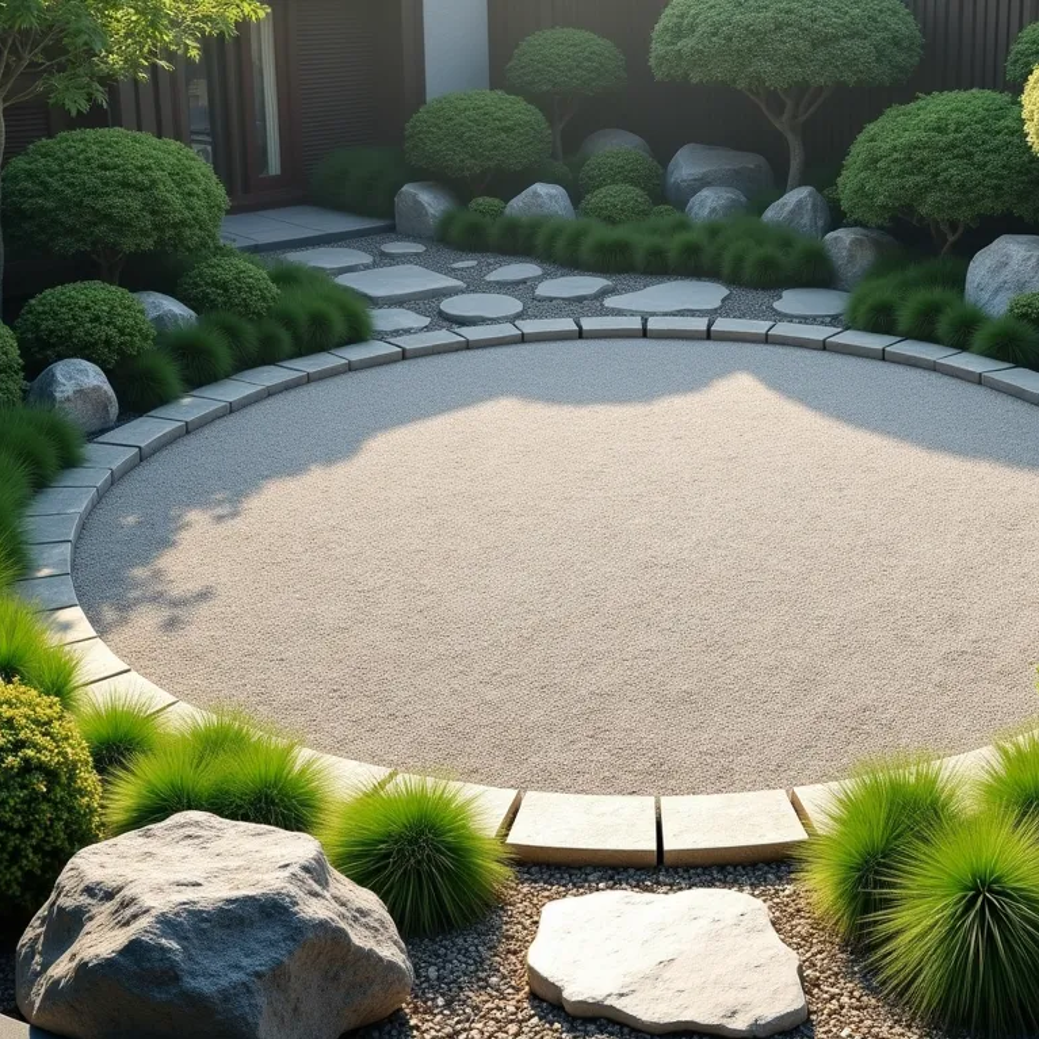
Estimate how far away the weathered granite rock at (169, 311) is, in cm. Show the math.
Opposite edges: (134, 293), (190, 327)
Actual size ≈ 38.3 cm
Size in the image = √((190 - 134)² + (327 - 293)²) = 66 px
Focal length ≈ 1510 px
Distance = focal length × actual size / size in the image = 1510 × 38.3 / 66 = 876.3 cm
